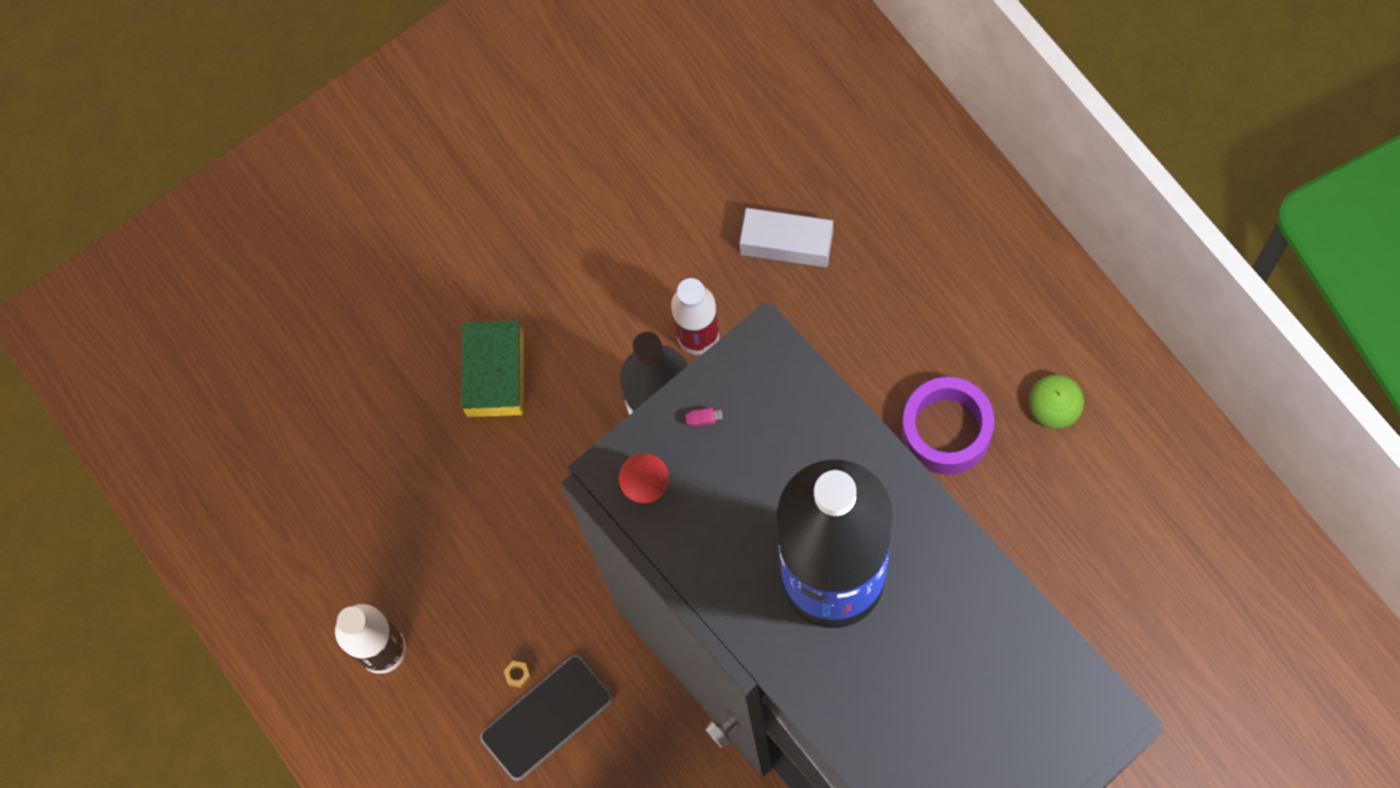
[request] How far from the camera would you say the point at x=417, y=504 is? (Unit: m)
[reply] 2.60
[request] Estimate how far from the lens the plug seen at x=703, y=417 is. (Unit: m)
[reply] 1.97
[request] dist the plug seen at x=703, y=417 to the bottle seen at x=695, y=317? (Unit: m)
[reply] 0.55
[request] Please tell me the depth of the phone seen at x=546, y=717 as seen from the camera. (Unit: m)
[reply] 2.51
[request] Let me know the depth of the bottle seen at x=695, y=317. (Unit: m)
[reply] 2.52
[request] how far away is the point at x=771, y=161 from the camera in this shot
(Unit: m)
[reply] 2.70
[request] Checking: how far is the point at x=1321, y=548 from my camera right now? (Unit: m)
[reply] 2.53
